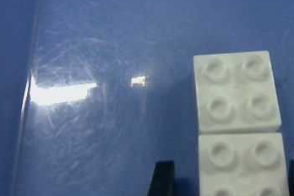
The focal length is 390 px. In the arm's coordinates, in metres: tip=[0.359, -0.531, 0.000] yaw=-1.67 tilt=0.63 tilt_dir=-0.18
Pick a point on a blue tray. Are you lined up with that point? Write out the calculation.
Blue tray: pixel (7, 50)
Where the gripper would land if lowered straight down: (231, 183)
Error right in the image ≈ -0.097 m
Error up in the image ≈ 0.053 m
Image right, in the arm's axes = (cos(yaw), sin(yaw)) = (cos(-1.67), sin(-1.67)) = (-0.099, -0.995)
Image up, in the arm's axes = (-sin(yaw), cos(yaw)) = (0.995, -0.099)
Move = error right * image right + error up * image up = -0.097 * (-0.099, -0.995) + 0.053 * (0.995, -0.099) = (0.062, 0.091) m
Goal = tip + move = (0.359, -0.531) + (0.062, 0.091) = (0.421, -0.440) m
Length of the move = sqrt(0.062^2 + 0.091^2) = 0.110 m
Lined up (within 0.02 m)? 0.110 >= 0.02, so no
